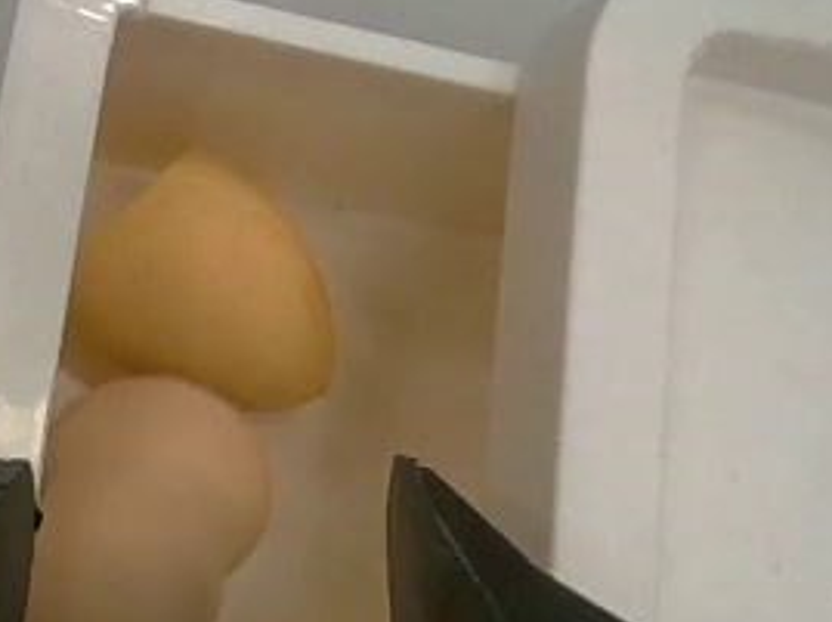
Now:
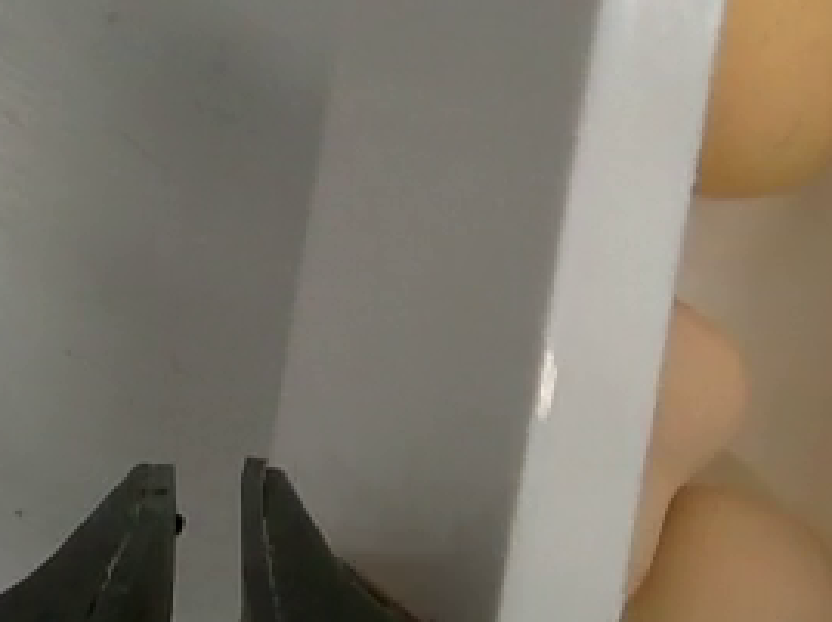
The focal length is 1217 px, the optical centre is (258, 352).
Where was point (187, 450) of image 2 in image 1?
out of view
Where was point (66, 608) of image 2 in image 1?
on the gripper
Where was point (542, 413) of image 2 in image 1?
moved
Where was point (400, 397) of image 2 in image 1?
out of view
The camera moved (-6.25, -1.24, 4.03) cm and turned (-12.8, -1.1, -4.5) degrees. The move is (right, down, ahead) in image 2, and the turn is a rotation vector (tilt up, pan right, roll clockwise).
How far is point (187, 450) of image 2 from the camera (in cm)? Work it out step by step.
Same point in image 1: out of view, so can't triangulate
Depth by eye ≈ 34.2 cm
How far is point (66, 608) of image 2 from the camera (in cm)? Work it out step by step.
Same point in image 1: it moves with the camera, so can't triangulate
Depth by eye ≈ 9.6 cm
